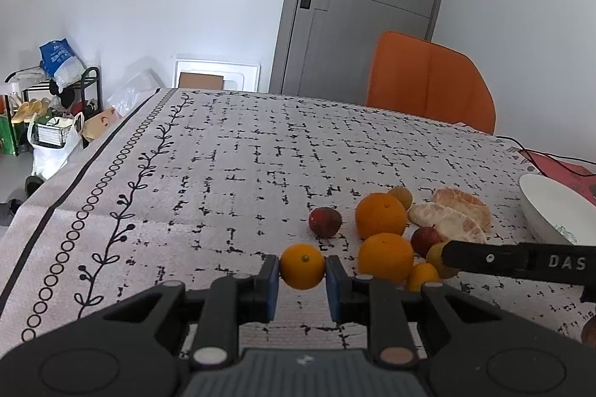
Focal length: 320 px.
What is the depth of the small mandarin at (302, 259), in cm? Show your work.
True span ≈ 2.2 cm
Opposite edges: (302, 243), (302, 290)
Span in the image = 290 − 243 = 47 px
Distance from the camera = focal length × true span / span in the image = 320 × 2.2 / 47 = 15.0 cm
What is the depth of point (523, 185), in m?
0.336
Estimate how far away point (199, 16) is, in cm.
142.5
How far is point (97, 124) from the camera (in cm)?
141.5
